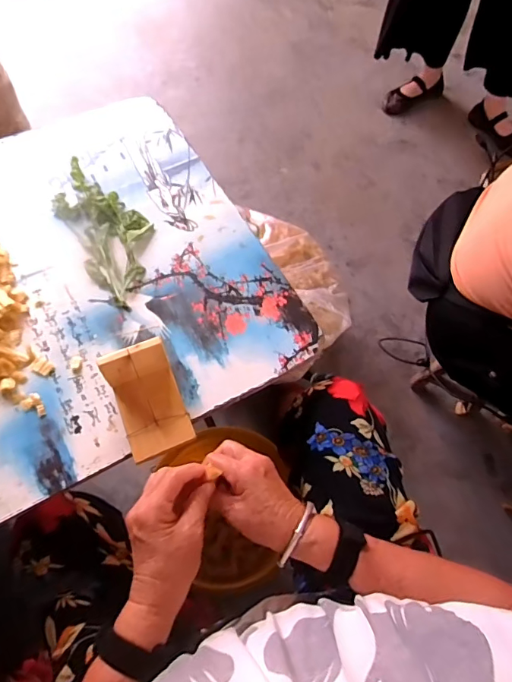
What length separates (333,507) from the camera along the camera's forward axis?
0.554m

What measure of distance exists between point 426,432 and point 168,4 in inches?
71.25

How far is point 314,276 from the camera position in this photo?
3.070ft

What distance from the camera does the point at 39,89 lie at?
139.9 cm

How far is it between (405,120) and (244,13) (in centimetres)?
82.9

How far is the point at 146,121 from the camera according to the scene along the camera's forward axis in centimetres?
78.4

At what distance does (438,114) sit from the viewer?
5.016 feet

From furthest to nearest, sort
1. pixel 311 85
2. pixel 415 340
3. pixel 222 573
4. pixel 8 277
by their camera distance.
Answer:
pixel 311 85 > pixel 415 340 > pixel 222 573 > pixel 8 277

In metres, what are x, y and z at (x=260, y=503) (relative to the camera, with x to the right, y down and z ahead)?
(0.005, 0.161, 0.448)

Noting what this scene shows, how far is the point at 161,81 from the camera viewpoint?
62.00 inches

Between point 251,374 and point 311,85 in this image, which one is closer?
point 251,374

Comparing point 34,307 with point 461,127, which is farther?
point 461,127

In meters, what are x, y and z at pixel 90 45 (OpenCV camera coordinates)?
(-0.601, -1.072, 1.639)

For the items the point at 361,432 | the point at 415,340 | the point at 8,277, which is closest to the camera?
the point at 361,432

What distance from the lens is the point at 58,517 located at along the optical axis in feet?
1.877

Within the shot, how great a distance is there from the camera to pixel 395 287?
1.221m

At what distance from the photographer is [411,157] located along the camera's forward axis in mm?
1417

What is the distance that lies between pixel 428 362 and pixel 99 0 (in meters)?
1.871

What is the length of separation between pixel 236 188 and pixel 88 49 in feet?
2.727

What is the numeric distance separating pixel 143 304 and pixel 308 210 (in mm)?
841

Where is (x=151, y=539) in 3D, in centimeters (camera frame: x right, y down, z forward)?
(-9.4, 17.8, 40.6)

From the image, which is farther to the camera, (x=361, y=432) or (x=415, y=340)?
(x=415, y=340)

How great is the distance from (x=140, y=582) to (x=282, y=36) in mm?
1995
